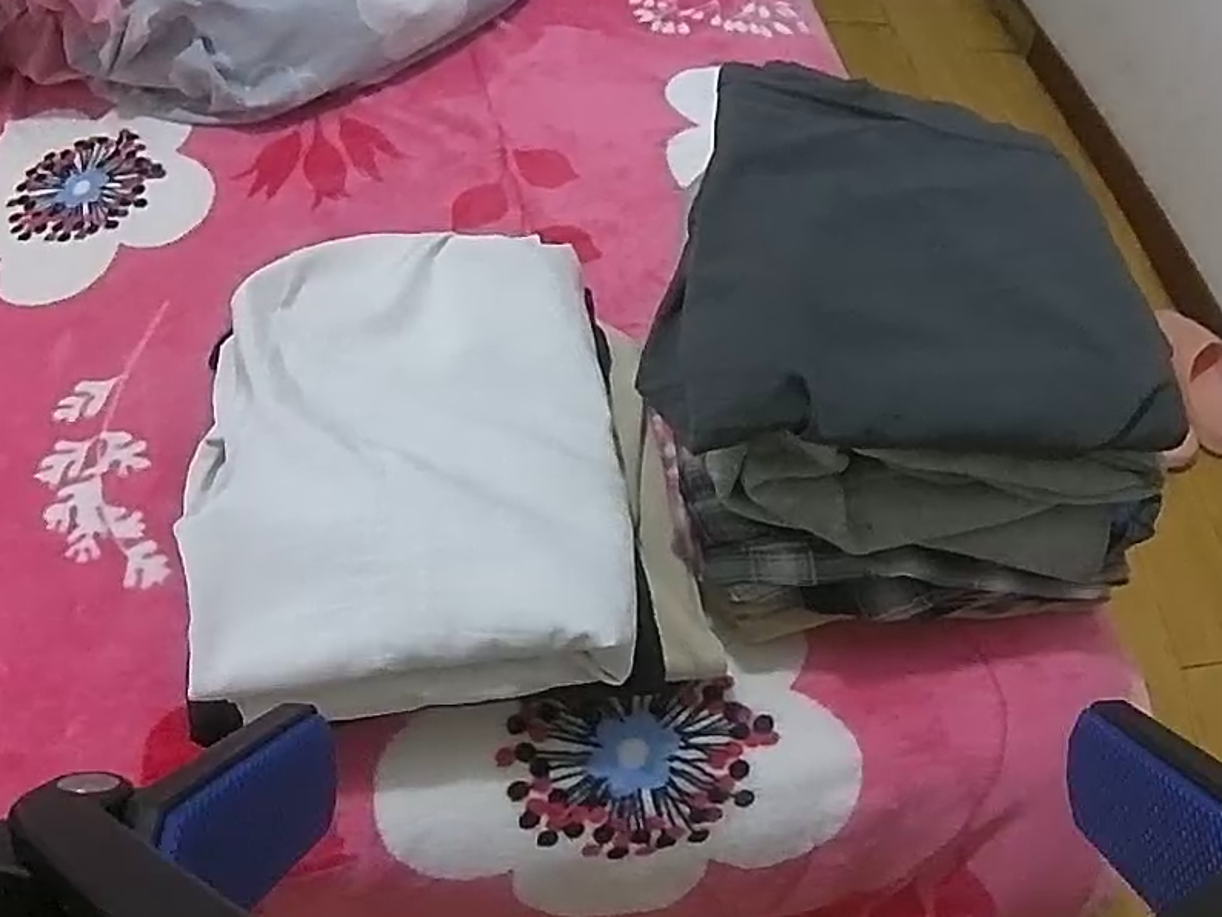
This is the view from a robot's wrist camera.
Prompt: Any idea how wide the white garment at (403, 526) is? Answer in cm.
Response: 21.8 cm.

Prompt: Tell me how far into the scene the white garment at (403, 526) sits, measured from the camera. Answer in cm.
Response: 50.4 cm.

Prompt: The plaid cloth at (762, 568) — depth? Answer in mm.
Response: 556 mm.

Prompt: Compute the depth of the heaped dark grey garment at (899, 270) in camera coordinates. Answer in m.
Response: 0.529 m.

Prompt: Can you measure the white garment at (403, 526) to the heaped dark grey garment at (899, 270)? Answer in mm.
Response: 257 mm.

